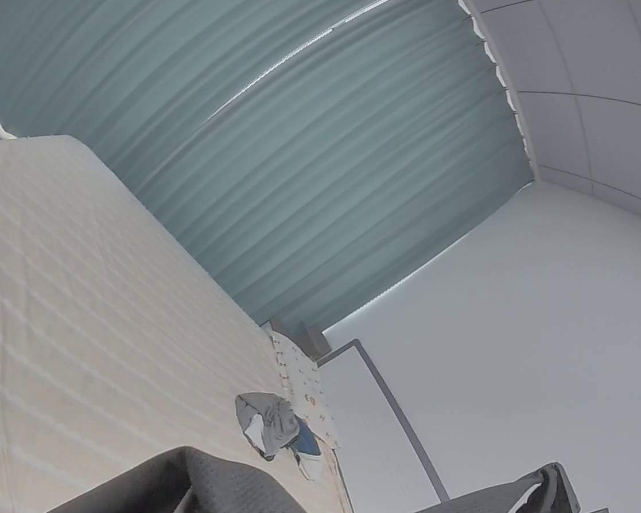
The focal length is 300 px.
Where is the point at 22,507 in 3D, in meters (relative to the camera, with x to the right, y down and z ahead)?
(-0.354, 0.304, 0.154)

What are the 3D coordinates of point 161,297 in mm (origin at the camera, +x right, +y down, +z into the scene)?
(-531, 125, 902)

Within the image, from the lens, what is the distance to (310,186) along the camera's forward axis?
1921mm

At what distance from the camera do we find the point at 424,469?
115.7 centimetres

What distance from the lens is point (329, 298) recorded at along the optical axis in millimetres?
2263

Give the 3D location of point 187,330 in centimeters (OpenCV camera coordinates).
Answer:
(-44.5, 24.4, 91.5)

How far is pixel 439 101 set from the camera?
1.988 metres

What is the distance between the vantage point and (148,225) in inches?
48.52

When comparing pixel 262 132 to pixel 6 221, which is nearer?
pixel 6 221

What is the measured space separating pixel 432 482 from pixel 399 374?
651mm

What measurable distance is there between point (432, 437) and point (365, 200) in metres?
1.458

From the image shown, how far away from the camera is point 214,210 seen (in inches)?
69.94

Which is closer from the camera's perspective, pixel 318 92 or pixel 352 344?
pixel 318 92

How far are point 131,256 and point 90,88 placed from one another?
124.6cm

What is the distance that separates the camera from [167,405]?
1.875 ft

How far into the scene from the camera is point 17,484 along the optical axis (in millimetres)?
169

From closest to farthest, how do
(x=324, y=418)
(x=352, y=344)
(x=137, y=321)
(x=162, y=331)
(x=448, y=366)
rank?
(x=137, y=321) → (x=162, y=331) → (x=324, y=418) → (x=448, y=366) → (x=352, y=344)

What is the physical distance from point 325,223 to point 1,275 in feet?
5.925

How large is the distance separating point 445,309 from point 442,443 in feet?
2.920

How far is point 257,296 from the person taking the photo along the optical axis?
206.2 cm

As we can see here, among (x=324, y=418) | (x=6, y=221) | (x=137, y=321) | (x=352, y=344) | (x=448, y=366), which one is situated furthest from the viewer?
(x=352, y=344)

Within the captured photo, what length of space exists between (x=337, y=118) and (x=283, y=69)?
42.0 centimetres

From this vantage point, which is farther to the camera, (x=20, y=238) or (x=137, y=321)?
(x=137, y=321)
